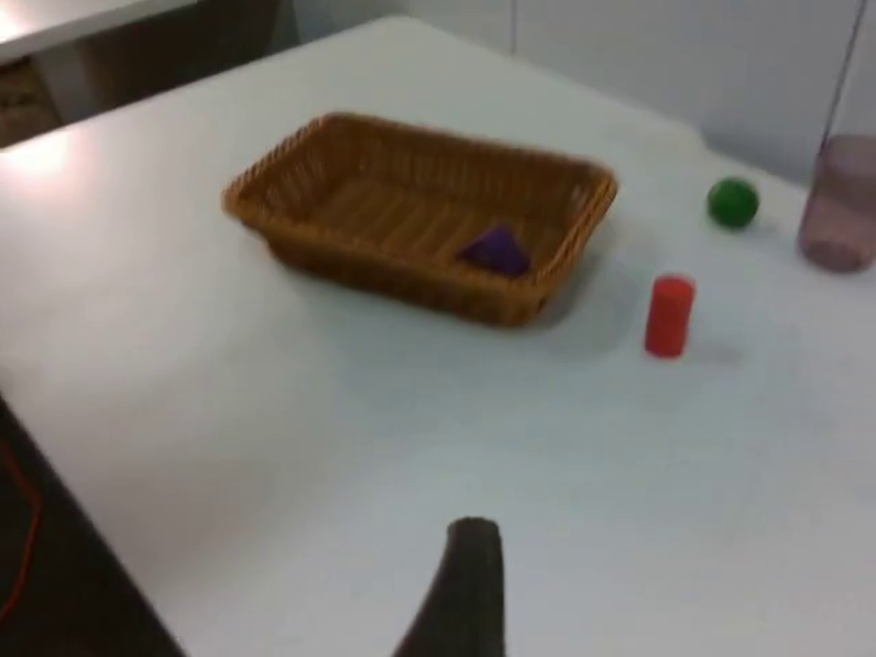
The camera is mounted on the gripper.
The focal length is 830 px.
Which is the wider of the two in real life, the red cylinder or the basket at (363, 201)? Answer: The basket.
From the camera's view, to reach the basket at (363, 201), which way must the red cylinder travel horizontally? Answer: Left.
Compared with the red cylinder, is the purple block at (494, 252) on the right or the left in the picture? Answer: Left.
